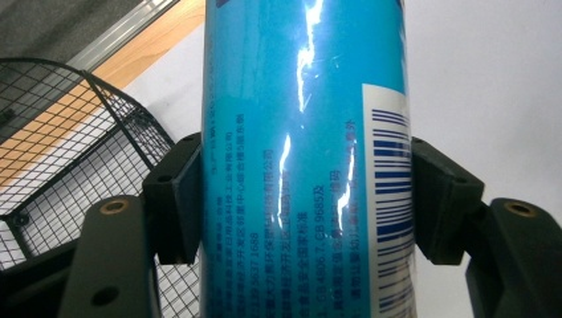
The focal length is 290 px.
the point at (475, 15) to the point at (243, 241) depth separation (centimeters): 25.0
depth of the point at (168, 191) (centimeters): 7.3
distance the tall glossy blue cylindrical can at (301, 159) to the point at (248, 85) (centimeters): 2.3
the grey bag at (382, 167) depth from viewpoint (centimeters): grey bag not found
